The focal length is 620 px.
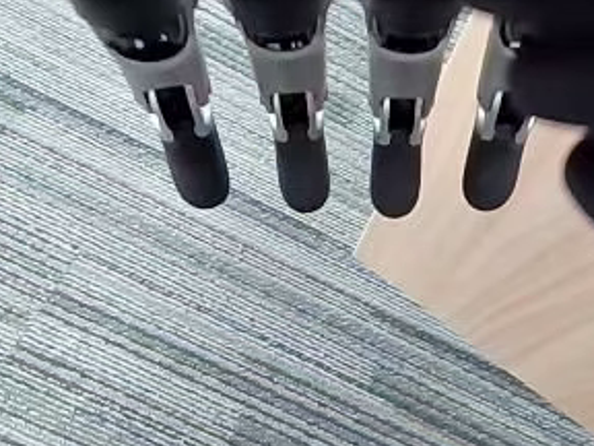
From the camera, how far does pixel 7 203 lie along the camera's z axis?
0.484 metres

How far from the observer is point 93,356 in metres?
0.438

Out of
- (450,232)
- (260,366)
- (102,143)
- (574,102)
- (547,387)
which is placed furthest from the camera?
(102,143)

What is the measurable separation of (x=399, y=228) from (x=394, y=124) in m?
0.203

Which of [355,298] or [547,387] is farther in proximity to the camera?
[355,298]

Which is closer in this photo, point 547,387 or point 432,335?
point 547,387

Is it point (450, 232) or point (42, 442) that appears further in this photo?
point (42, 442)

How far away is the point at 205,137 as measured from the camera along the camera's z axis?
15.5cm

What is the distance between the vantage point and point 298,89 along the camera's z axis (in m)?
0.146

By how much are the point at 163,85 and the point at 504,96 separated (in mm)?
69

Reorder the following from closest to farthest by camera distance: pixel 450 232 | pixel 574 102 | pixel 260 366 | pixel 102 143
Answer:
pixel 574 102 → pixel 450 232 → pixel 260 366 → pixel 102 143

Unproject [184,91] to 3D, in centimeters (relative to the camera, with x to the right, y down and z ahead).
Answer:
(-2.2, -2.6, 13.6)

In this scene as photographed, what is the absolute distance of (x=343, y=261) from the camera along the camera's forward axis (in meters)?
0.494

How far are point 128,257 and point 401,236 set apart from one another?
0.214 m

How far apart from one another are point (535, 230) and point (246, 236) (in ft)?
0.854

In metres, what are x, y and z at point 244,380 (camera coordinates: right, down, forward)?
(-0.037, 0.112, 0.439)

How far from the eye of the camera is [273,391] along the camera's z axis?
437 mm

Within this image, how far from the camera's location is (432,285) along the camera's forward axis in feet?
1.257

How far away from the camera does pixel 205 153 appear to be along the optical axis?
160 mm

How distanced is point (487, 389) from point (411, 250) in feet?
0.510

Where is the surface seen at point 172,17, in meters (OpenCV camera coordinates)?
(-0.019, -0.032, 0.107)

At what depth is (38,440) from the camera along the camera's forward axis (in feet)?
1.344

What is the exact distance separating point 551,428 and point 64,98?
1.487 ft
